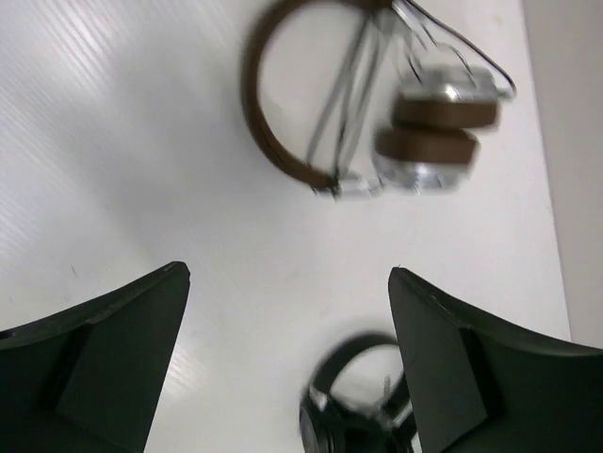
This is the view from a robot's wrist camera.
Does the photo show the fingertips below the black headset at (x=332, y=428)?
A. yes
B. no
B. no

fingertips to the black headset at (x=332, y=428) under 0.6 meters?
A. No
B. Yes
B. Yes

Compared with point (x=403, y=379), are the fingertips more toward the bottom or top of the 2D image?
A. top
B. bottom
A. top

